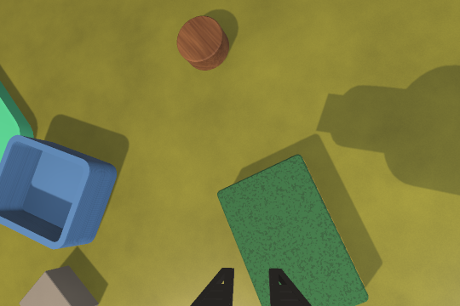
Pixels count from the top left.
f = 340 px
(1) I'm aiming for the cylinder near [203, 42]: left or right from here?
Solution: left
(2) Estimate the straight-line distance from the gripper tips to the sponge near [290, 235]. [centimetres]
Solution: 9.7
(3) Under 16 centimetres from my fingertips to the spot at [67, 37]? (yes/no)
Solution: No.
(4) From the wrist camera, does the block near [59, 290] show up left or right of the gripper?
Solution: left
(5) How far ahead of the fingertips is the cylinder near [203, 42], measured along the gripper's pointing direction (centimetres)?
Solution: 19.3
